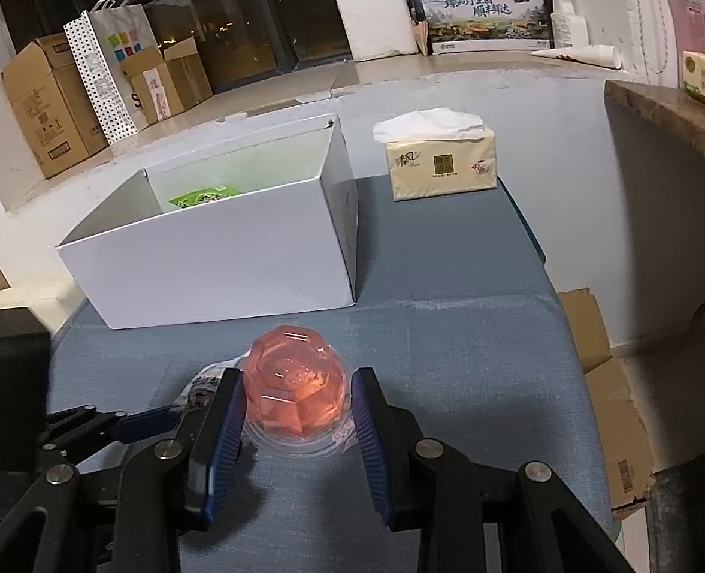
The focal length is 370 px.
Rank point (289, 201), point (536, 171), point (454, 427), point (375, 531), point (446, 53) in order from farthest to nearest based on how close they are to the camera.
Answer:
1. point (446, 53)
2. point (536, 171)
3. point (289, 201)
4. point (454, 427)
5. point (375, 531)

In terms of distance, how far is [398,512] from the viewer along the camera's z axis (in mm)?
65

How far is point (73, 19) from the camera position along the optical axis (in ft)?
2.458

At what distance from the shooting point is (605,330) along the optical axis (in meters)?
0.641

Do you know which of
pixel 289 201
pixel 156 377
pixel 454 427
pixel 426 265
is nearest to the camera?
pixel 454 427

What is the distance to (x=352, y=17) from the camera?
2.306 feet

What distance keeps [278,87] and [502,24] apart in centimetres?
53.6

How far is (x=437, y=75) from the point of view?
475 mm

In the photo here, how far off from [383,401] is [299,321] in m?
0.219

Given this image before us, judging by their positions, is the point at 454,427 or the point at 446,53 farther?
the point at 446,53

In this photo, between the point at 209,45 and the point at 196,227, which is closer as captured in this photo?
the point at 196,227

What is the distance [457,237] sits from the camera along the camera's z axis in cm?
36.6

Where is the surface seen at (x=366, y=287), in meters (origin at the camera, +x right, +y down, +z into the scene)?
(0.013, 0.001, 0.330)

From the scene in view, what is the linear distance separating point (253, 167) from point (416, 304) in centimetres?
27.5

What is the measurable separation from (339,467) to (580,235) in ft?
2.124

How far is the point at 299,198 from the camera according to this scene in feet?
0.820

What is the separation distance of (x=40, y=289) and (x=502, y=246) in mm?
1098

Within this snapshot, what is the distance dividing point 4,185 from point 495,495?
1.156 meters

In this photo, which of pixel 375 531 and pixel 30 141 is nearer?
pixel 375 531

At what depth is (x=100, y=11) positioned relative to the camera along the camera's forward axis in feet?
1.942

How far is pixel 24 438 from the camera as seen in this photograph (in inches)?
3.43

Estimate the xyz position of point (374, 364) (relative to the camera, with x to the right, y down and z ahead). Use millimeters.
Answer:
(16, 56, 264)

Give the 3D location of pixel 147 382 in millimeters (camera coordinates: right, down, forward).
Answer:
(-179, 87, 284)
